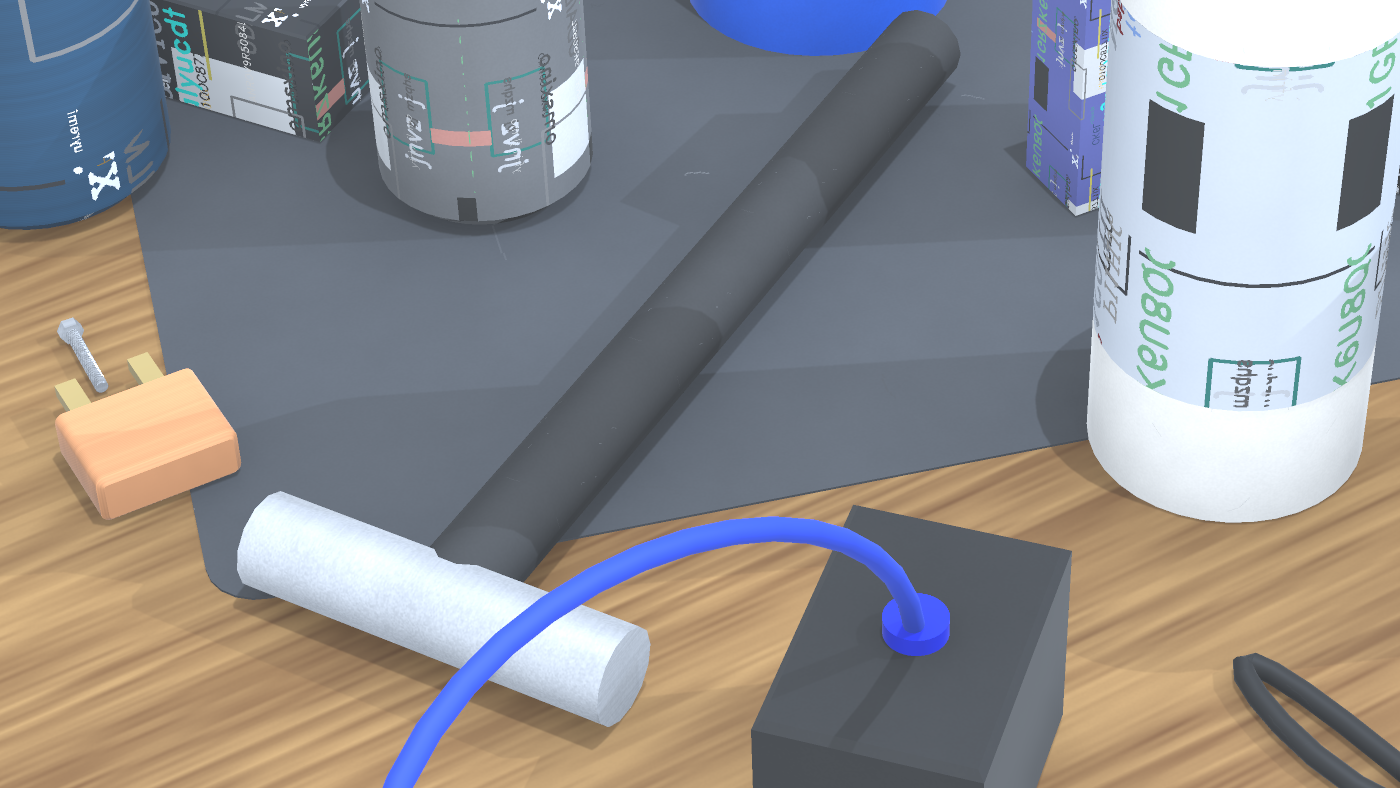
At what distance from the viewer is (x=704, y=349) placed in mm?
943

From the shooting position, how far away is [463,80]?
0.97m

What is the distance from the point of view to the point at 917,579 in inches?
31.72

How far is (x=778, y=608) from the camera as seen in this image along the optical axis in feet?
2.91

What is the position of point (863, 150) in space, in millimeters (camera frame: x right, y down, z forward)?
(49, -73, 1005)

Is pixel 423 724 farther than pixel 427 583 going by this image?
No

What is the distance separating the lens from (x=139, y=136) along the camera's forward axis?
1.01 m

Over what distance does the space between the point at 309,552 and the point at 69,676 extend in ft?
0.23

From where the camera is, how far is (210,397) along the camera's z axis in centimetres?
93.5

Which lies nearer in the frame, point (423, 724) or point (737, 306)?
point (423, 724)

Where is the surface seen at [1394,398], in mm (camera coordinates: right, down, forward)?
(195, 1, 942)

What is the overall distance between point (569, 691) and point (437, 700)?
0.766 feet

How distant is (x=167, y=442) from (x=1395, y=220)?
368mm

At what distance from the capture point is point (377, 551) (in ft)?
2.85

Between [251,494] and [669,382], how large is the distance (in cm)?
11.9

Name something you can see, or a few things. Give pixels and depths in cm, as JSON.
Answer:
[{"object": "hammer", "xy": [598, 422], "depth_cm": 90.8}]

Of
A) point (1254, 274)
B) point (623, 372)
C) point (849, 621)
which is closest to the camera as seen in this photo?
point (849, 621)

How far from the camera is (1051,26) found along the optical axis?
98.0 cm
